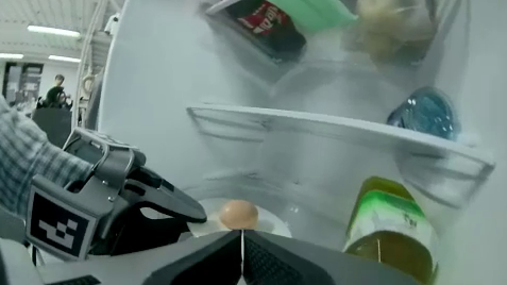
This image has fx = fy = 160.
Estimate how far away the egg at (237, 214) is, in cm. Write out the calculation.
Real size ≈ 5.4 cm
Edges: (219, 214), (257, 214)
Apparent size = 257 − 219 = 38 px
Depth = focal length × real size ÷ apparent size = 160 × 5.4 ÷ 38 = 22.7 cm
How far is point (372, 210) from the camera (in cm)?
12.6
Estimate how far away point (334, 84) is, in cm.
36.3
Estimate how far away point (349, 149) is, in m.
0.351
